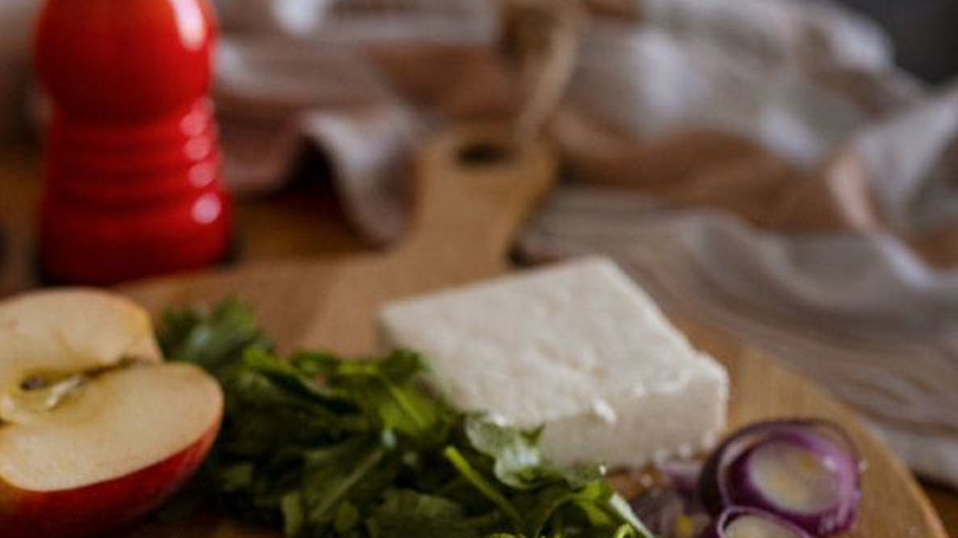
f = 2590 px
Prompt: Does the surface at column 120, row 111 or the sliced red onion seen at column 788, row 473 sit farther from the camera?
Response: the surface at column 120, row 111

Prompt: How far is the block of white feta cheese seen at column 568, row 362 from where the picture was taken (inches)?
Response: 25.4 in

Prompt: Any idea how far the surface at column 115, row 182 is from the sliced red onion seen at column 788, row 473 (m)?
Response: 0.227 m

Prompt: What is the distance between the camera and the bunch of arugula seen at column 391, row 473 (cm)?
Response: 61.8 cm

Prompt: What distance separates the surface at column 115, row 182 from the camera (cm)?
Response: 75.2 cm

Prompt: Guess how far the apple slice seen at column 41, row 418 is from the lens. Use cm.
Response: 60.9 cm

